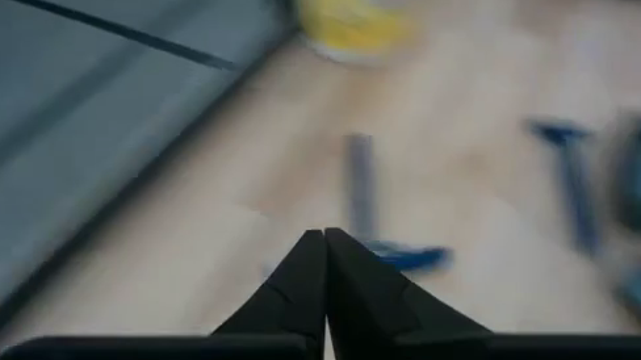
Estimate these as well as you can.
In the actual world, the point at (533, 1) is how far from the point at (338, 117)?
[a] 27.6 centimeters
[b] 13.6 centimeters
[a]

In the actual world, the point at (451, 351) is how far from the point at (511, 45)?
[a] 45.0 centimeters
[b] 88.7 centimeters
[a]

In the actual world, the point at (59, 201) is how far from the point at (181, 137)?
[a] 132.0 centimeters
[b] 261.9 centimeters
[a]

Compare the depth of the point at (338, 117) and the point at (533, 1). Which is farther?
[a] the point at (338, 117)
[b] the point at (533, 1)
[b]

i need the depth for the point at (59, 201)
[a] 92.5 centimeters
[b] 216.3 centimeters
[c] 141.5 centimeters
[c]

